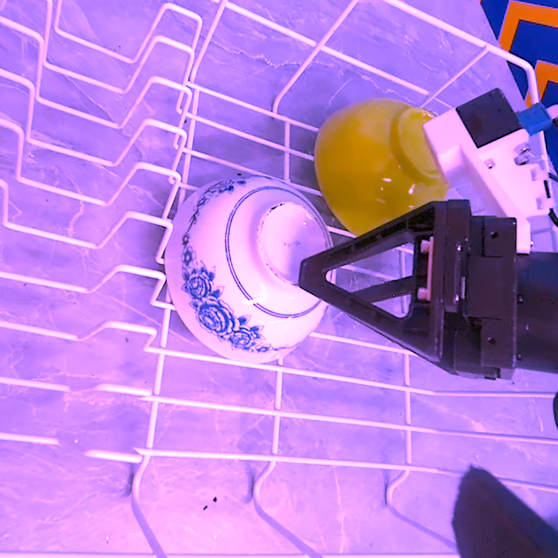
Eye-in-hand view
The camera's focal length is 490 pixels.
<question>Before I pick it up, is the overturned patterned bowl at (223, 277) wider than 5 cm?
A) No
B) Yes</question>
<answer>B</answer>
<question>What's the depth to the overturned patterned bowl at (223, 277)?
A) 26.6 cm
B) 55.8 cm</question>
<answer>A</answer>
